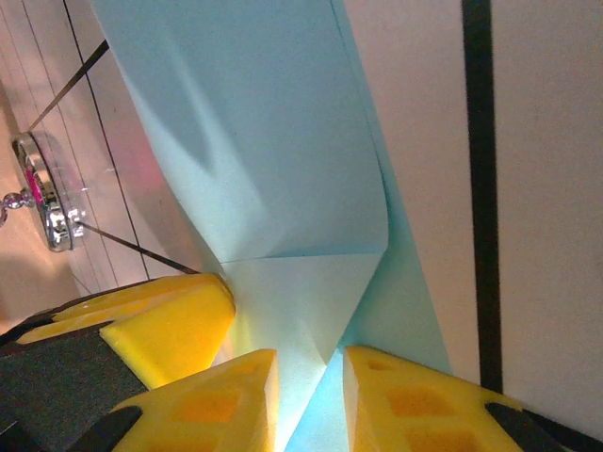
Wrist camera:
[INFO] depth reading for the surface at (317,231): 9.0 centimeters
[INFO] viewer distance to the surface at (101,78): 17.6 centimeters
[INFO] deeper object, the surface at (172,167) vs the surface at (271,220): The surface at (172,167)
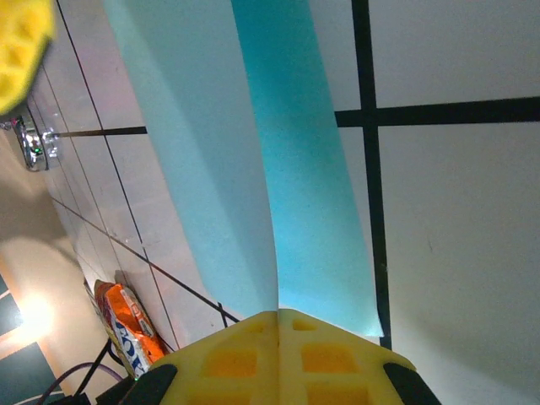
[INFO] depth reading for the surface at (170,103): 14.2 centimeters
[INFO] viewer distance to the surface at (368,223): 8.7 centimeters
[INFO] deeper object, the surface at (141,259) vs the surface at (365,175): The surface at (141,259)
